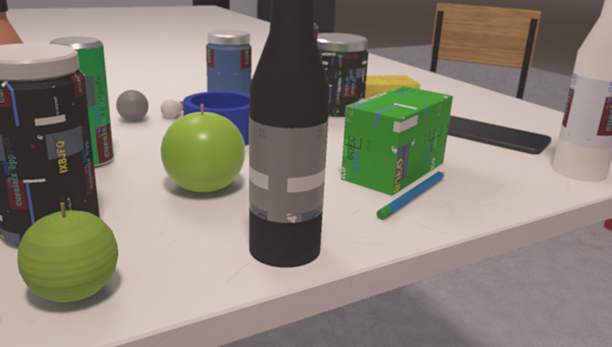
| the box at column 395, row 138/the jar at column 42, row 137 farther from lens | the box |
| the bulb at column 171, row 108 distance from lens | 30.5 inches |
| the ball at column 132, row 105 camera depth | 29.3 inches |
